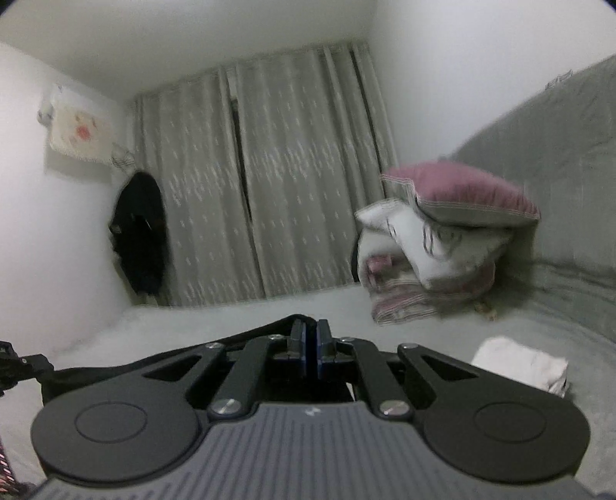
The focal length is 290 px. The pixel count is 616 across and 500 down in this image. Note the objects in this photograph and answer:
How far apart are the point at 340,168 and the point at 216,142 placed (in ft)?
3.848

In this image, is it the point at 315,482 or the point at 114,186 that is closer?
the point at 315,482

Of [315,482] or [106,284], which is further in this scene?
[106,284]

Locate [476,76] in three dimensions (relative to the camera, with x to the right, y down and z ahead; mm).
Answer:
(748, -820, 958)

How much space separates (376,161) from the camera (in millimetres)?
2420

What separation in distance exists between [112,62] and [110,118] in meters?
0.618

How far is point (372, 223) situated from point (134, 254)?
7.007 ft

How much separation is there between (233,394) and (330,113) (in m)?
2.697

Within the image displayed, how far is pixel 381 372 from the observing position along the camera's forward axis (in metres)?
0.076

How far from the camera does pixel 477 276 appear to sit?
0.774 m

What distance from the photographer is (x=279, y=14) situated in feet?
5.672

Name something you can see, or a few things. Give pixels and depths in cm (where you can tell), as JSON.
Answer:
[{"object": "hanging black coat", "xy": [141, 239], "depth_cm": 225.3}, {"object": "folded white cloth", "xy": [520, 365]}, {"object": "pink pillow", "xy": [462, 192], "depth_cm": 60.8}, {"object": "black garment", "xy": [116, 369]}]

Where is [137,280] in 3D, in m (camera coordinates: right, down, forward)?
(-1.565, 0.215, 2.249)

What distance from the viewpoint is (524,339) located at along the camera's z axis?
1.636 feet

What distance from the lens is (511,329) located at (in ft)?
1.851

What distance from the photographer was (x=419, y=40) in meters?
1.332

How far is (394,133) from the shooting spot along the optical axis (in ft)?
7.656

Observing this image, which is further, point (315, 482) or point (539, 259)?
point (539, 259)
